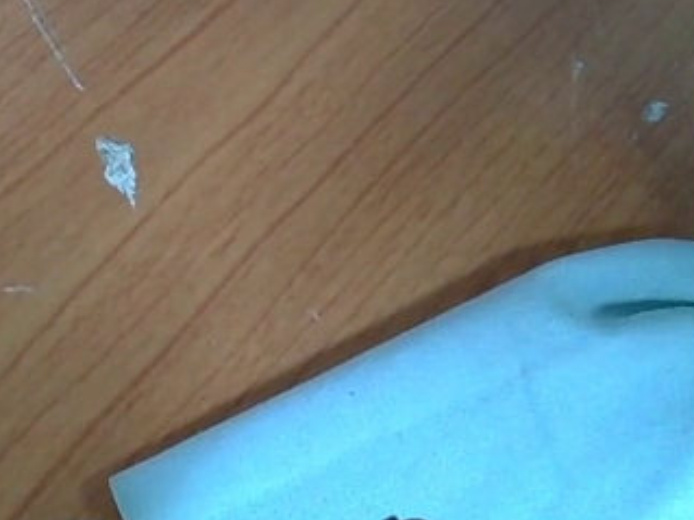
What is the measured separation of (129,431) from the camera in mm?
142

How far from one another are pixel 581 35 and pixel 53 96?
107 millimetres

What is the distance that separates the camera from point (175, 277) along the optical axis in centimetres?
15.0

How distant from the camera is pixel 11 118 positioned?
14.7 cm

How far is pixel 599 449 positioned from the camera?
16.4 cm

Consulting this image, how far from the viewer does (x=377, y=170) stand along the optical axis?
0.164 meters

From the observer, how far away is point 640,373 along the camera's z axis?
0.555 ft

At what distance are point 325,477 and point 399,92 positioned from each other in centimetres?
7.5

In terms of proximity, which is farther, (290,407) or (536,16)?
(536,16)

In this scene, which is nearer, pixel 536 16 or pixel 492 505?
pixel 492 505

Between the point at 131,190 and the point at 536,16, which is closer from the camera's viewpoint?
the point at 131,190

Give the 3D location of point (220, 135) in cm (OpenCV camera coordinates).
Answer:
(-2.4, -2.3, 15.7)

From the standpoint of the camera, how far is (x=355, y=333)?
157mm

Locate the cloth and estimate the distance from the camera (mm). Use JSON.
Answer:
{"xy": [525, 479], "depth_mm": 159}

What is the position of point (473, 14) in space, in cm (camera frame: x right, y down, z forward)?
(2.5, -5.0, 17.7)

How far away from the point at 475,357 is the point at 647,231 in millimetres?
46

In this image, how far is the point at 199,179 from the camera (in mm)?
154

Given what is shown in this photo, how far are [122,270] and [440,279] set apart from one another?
0.059m
